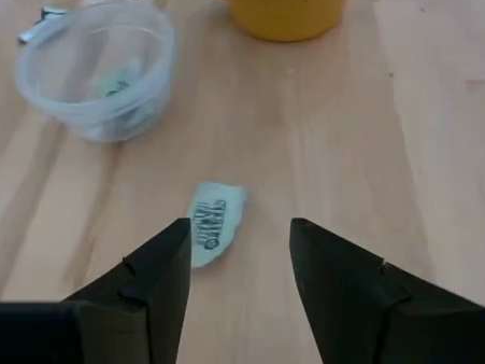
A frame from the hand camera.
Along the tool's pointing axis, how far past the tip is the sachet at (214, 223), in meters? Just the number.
0.084

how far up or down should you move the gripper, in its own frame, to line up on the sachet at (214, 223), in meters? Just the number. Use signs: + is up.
-0.042

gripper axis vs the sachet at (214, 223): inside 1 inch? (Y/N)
N

